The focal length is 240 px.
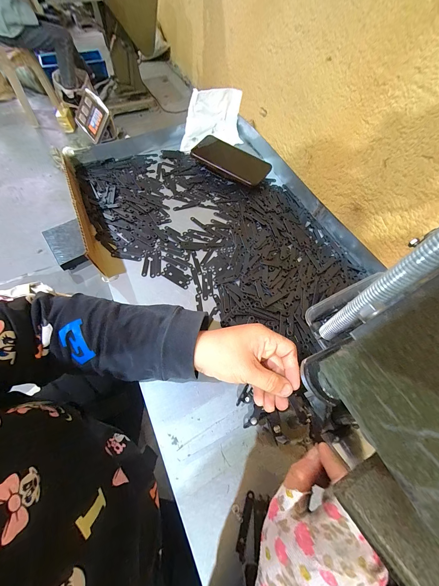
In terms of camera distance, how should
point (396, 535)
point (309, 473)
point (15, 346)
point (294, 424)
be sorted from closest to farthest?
1. point (396, 535)
2. point (309, 473)
3. point (15, 346)
4. point (294, 424)

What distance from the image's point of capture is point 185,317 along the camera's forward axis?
28.7 centimetres

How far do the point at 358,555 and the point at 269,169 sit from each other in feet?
1.82

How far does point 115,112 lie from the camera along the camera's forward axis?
82.74 inches

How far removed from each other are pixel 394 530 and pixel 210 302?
292mm

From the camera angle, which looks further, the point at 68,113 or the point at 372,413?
the point at 68,113

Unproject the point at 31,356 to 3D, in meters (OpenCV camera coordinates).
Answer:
(-0.202, 0.068, 0.258)

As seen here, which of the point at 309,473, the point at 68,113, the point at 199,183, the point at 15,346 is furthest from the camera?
the point at 68,113

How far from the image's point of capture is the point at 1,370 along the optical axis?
0.778ft

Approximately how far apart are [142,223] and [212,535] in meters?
0.45

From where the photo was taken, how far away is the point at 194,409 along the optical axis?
0.983 feet

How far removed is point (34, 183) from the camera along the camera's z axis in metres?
1.68

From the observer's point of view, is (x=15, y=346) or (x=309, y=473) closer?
(x=309, y=473)

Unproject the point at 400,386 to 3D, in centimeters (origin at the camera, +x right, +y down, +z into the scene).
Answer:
(5.2, 2.7, 6.9)

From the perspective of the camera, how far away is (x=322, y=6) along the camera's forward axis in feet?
3.62

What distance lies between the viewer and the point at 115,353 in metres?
0.27

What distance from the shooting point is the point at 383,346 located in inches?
2.73

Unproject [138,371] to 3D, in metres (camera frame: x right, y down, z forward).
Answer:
(-0.094, 0.091, 0.279)

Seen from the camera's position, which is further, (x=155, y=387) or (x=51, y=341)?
(x=155, y=387)

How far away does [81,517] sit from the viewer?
0.740 feet

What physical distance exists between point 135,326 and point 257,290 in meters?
0.19

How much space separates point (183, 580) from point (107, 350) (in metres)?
0.38

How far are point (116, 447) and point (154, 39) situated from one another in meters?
2.92
